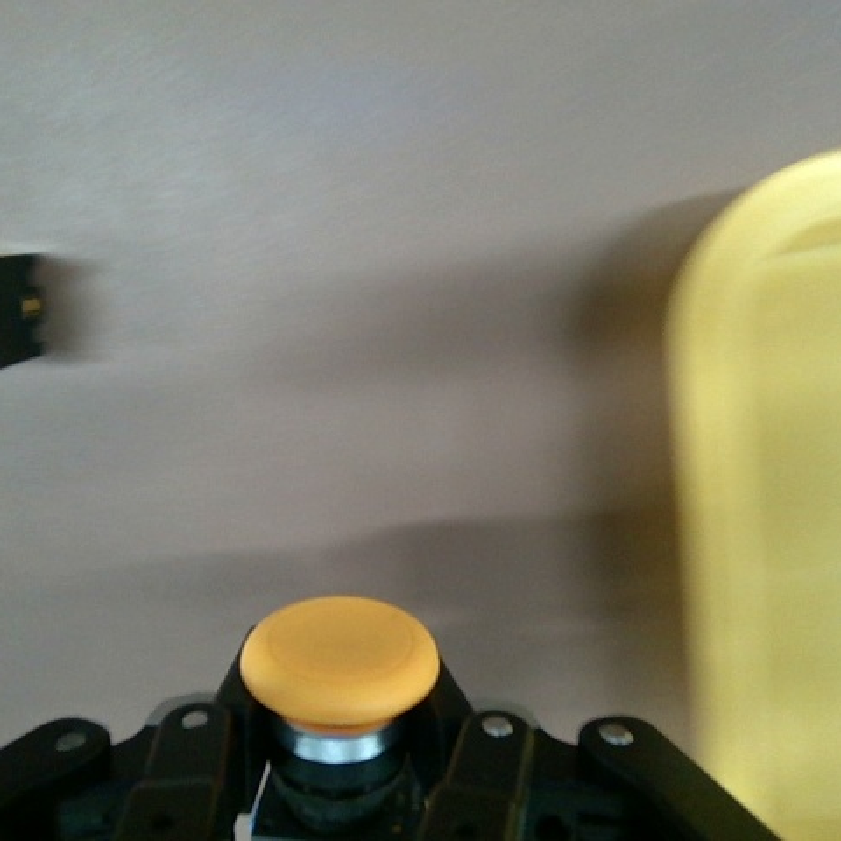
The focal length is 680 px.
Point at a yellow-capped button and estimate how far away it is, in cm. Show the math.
Pixel: (337, 661)
Opposite edges: (240, 663), (438, 663)
Span in the image = 438 - 240 = 198 px
Actual span ~ 3.7 cm
Depth = focal length * actual span / span in the image = 680 * 3.7 / 198 = 12.7 cm
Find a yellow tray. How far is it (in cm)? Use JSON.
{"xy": [812, 305], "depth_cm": 18.6}
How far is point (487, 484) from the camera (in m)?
0.20
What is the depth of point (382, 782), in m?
0.12
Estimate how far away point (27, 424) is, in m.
0.20
